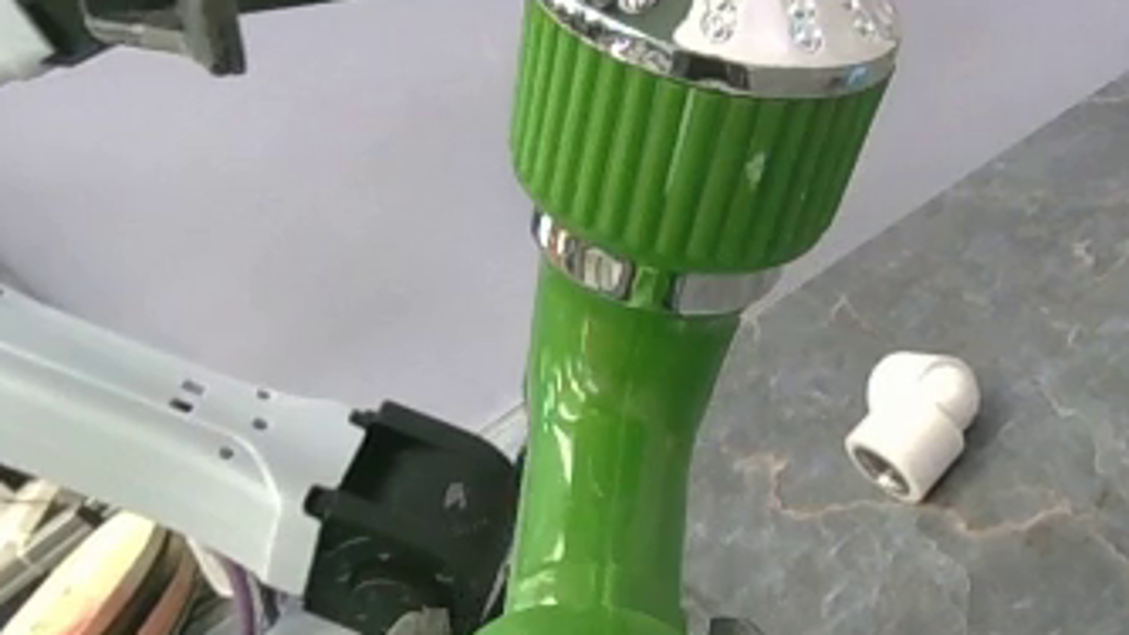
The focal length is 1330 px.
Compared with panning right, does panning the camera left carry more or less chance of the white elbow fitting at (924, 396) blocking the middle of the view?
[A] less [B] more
A

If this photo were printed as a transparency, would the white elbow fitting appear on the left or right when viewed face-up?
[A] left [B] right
B

